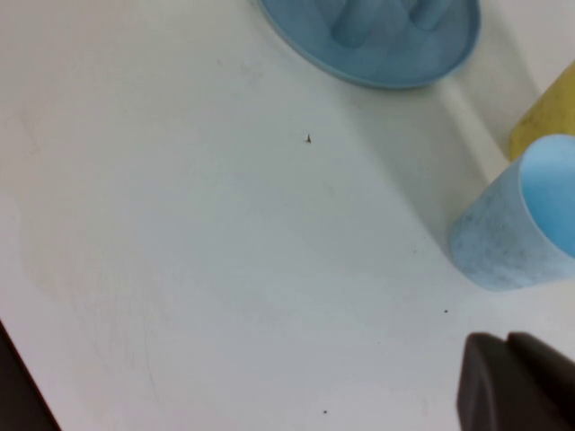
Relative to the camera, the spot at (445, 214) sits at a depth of 37.1 cm.
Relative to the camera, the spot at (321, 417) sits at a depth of 30.2 cm.
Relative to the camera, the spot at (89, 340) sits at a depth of 28.4 cm.
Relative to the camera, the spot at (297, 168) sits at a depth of 35.2 cm.
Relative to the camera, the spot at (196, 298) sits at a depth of 30.6 cm.
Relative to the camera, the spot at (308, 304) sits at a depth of 32.2 cm.
